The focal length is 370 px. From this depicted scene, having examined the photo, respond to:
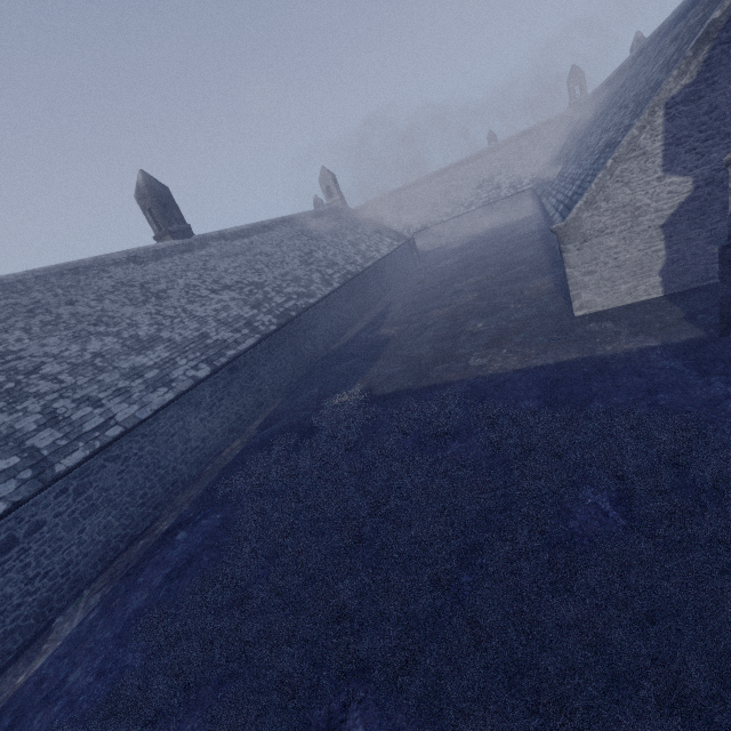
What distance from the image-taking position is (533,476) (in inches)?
270

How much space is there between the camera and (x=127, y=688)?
6.22 m

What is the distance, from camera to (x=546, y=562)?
18.0ft

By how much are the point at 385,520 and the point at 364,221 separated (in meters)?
37.3

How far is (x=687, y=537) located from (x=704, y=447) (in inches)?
94.2

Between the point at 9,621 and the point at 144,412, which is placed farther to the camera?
the point at 144,412

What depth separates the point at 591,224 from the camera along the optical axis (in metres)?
11.8

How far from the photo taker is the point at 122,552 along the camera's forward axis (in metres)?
10.4

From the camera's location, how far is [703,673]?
368 cm

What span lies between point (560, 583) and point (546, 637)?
0.71 meters

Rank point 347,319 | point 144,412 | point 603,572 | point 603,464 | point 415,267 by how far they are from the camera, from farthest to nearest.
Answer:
1. point 415,267
2. point 347,319
3. point 144,412
4. point 603,464
5. point 603,572

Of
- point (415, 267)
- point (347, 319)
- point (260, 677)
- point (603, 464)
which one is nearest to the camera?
point (260, 677)

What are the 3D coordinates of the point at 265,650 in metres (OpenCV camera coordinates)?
(-1.52, 4.33, 5.55)

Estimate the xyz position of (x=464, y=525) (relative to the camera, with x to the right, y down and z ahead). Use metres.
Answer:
(1.75, 2.85, 6.48)

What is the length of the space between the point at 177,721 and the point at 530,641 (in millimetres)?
5405

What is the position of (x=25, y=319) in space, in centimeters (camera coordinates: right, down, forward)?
(-1220, -166, 1312)

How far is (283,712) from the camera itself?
480 centimetres

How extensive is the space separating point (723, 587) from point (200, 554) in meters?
9.72

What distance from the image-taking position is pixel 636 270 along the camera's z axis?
39.5 feet

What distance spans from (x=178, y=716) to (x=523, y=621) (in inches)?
214

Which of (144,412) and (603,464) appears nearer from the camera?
(603,464)

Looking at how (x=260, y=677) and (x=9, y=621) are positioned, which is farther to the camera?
(x=9, y=621)

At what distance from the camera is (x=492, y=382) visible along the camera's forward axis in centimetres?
1122
